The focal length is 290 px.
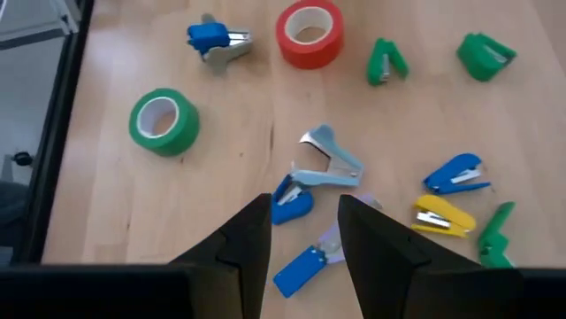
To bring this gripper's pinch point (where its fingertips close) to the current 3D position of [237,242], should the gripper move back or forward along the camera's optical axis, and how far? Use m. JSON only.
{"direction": "back", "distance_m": 0.041}

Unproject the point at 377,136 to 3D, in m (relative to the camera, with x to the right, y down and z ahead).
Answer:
(0.079, -0.019, 0.239)

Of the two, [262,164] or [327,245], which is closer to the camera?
[327,245]

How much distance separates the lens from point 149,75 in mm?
313

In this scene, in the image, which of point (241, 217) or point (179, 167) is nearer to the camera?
point (241, 217)

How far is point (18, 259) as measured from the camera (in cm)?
26.9

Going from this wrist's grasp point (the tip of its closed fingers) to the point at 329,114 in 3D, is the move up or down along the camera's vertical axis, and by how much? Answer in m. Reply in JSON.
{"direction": "up", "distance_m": 0.058}

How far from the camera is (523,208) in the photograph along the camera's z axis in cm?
20.1

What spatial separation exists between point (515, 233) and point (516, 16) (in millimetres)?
186

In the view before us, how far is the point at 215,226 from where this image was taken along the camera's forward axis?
244 mm

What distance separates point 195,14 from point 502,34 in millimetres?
305

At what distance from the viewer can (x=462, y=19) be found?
0.256m

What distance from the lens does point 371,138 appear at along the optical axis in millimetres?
239

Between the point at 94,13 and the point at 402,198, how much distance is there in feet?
1.395

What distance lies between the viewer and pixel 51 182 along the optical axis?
11.65 inches

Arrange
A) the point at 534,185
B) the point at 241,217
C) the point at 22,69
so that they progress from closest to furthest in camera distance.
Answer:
the point at 241,217 → the point at 534,185 → the point at 22,69

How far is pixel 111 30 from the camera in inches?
13.75

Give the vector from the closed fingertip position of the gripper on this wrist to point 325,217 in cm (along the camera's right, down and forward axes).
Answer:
(2.4, 2.7, 11.8)

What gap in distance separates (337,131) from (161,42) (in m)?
0.228

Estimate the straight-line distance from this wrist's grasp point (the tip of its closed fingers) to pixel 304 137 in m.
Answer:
0.122

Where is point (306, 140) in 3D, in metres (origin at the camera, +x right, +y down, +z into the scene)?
(0.019, -0.015, 0.225)

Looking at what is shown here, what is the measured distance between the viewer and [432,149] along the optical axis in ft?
0.743

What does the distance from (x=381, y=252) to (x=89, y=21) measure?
451mm

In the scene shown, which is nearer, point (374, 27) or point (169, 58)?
point (374, 27)

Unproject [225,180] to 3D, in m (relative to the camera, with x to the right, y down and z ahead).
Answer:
(-0.050, 0.019, 0.255)

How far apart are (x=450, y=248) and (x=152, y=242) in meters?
0.239

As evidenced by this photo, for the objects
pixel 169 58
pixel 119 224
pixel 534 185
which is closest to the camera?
pixel 534 185
